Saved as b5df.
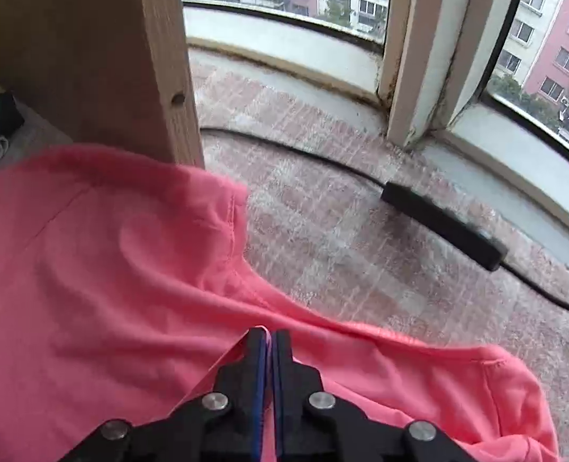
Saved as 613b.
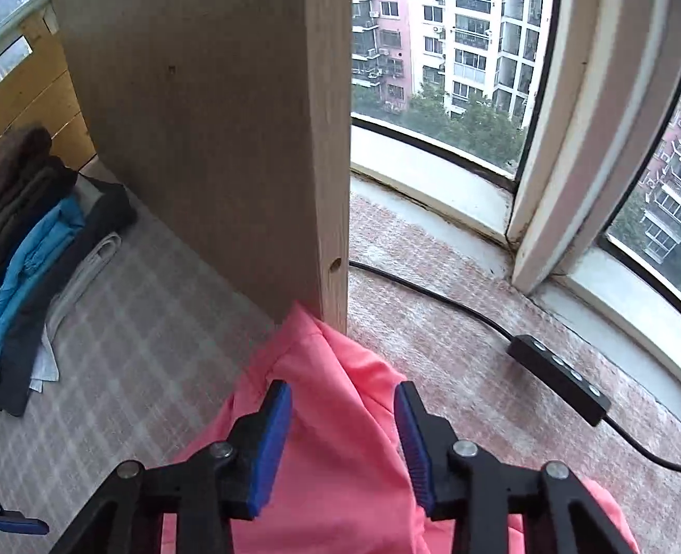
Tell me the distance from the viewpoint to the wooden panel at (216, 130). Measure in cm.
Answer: As far as I can tell, the wooden panel at (216, 130) is 10.6 cm from the camera.
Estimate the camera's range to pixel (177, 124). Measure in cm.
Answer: The z-distance from the camera to pixel (177, 124) is 12.4 cm.
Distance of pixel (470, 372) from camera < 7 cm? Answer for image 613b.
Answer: no
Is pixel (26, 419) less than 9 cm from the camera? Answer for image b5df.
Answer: no
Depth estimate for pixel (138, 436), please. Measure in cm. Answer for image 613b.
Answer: Pixel (138, 436) is at a depth of 16.5 cm.
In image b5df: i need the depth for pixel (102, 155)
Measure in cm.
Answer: Looking through the camera, pixel (102, 155) is about 16.3 cm away.
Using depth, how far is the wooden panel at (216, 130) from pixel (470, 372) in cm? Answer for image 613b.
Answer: The 3D distance between the wooden panel at (216, 130) and pixel (470, 372) comes to 16.9 cm.
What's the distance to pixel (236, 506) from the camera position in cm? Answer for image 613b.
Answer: The range from the camera to pixel (236, 506) is 5.8 cm.
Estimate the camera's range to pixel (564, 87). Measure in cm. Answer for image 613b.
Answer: From where the picture was taken, pixel (564, 87) is about 9.3 cm away.
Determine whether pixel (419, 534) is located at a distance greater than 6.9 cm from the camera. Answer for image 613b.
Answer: yes
